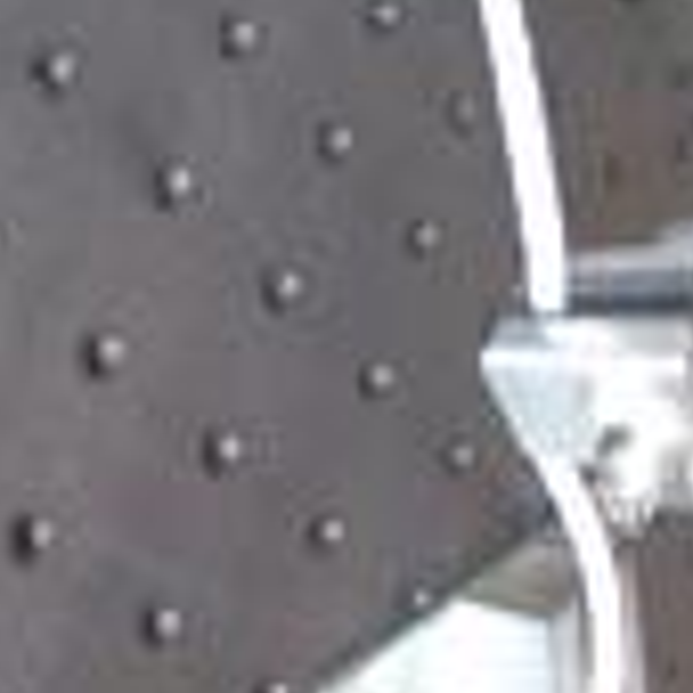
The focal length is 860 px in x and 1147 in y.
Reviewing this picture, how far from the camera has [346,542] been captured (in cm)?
16.0

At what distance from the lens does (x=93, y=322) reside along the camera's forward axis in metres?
0.133

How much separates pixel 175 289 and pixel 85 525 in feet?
0.109

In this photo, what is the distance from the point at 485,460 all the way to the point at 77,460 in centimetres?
9.0

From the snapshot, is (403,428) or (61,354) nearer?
(61,354)

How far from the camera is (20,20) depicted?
0.414 feet

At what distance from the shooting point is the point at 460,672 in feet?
0.564

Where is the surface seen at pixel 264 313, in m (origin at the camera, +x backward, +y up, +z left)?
(-0.151, 0.004, 0.014)

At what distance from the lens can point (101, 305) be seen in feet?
0.438

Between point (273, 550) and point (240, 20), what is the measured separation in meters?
0.072

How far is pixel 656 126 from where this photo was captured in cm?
22.7

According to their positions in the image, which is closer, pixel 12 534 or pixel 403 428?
pixel 12 534

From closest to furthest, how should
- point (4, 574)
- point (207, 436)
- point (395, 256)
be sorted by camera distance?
point (4, 574), point (207, 436), point (395, 256)

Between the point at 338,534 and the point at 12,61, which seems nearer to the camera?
the point at 12,61

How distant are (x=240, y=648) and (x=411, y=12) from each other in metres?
0.102

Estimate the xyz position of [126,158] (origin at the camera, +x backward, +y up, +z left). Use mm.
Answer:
(-137, 23, 36)

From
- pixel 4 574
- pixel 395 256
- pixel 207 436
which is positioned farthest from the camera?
pixel 395 256

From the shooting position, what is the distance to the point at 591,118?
8.24 inches

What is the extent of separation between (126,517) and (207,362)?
2.4 centimetres

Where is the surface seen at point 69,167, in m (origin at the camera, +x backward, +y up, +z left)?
(-0.131, 0.022, 0.044)

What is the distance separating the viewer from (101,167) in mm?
134

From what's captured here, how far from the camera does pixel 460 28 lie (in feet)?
0.599

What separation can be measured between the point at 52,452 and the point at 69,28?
51mm
